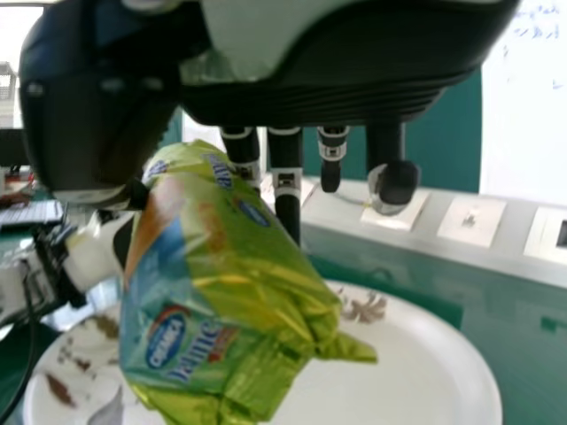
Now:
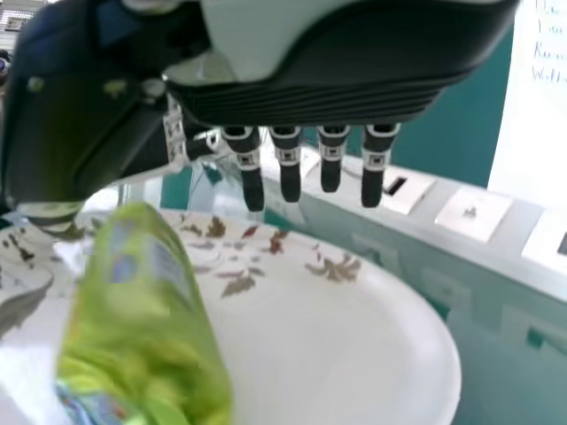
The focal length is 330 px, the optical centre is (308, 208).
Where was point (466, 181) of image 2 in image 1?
[458, 189]
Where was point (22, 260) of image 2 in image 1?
[81, 372]
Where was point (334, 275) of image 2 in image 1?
[365, 317]
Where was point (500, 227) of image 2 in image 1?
[499, 231]
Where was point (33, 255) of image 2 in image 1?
[89, 363]
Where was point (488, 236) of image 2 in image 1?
[490, 241]
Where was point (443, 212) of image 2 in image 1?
[443, 225]
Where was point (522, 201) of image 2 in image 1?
[515, 201]
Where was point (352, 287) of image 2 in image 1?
[383, 325]
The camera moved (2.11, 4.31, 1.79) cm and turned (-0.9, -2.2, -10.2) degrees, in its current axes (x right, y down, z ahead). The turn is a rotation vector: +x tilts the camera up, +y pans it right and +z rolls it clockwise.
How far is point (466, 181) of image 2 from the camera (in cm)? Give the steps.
Same point in image 1: (458, 189)
Lens distortion: too large to triangulate
Depth ≈ 43.2 cm
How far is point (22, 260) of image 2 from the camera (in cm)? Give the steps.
Same point in image 1: (81, 372)
Lens distortion: too large to triangulate
Depth ≈ 15.5 cm
